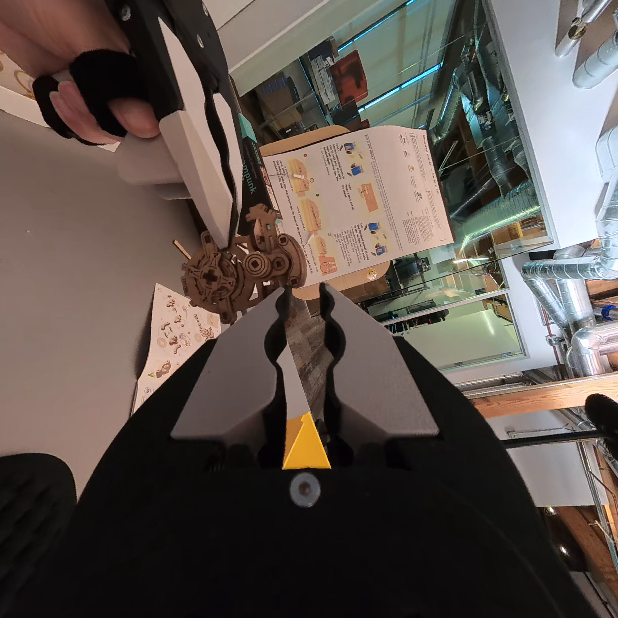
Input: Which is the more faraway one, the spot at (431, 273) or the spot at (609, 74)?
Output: The spot at (431, 273)
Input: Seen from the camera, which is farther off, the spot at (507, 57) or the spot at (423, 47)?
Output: The spot at (423, 47)
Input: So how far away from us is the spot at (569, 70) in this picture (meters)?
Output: 2.06 m
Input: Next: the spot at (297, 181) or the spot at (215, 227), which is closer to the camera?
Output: The spot at (215, 227)
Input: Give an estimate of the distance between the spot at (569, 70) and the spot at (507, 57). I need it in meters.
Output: 0.47 m
